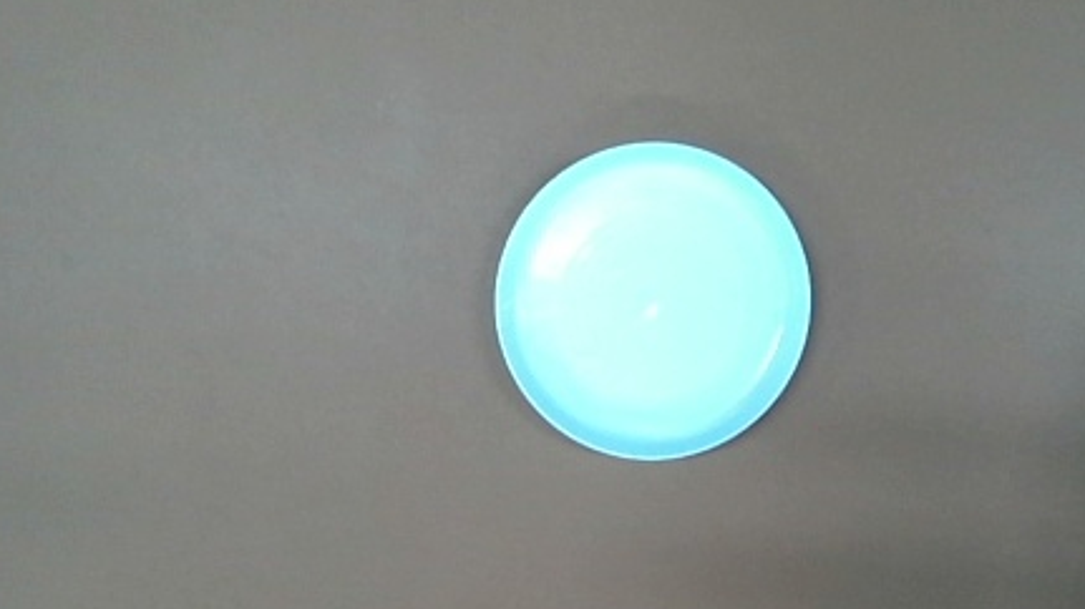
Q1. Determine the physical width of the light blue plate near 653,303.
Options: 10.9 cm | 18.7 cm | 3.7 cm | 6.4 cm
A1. 18.7 cm

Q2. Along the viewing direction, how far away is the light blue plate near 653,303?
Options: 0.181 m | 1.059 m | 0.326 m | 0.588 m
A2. 0.588 m

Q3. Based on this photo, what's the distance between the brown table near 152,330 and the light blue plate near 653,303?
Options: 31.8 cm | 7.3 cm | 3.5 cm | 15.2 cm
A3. 31.8 cm

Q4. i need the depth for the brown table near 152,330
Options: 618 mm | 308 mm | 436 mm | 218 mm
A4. 618 mm

